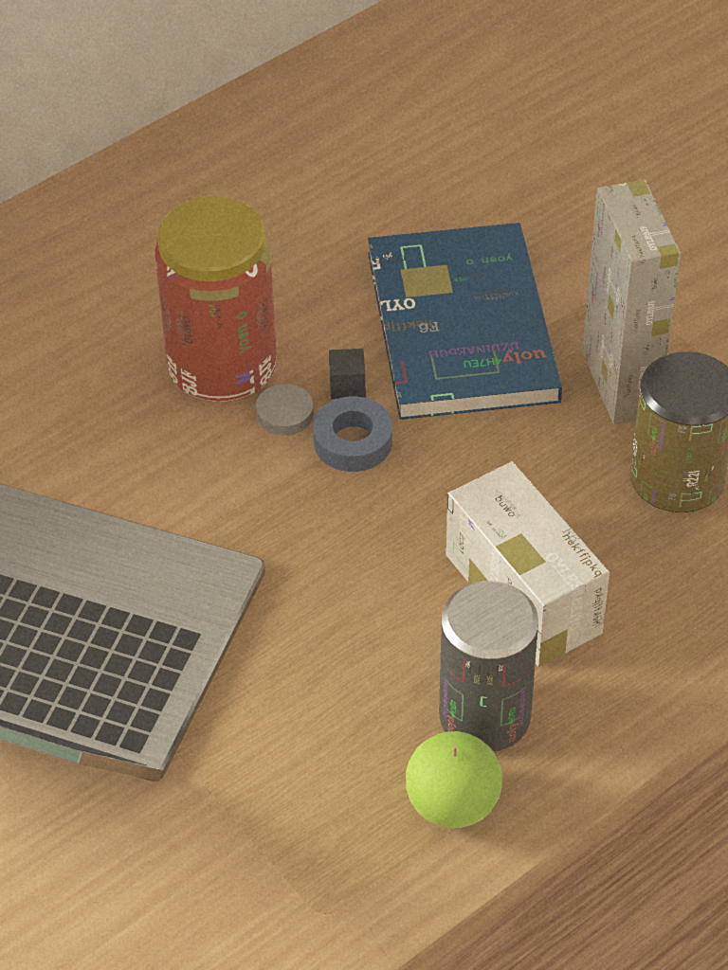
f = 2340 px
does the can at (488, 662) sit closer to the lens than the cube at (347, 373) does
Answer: yep
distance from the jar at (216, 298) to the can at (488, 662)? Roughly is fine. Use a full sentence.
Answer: The vector from the jar at (216, 298) to the can at (488, 662) has a length of 0.4 meters.
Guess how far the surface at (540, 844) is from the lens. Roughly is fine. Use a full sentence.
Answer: Looking through the camera, the surface at (540, 844) is about 1.6 meters away.
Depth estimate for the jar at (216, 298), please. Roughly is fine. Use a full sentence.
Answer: From the lens, the jar at (216, 298) is about 1.8 meters away.
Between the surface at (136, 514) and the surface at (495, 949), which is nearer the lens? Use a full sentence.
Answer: The nearer to the camera, of the surface at (495, 949) and the surface at (136, 514), is the surface at (136, 514).
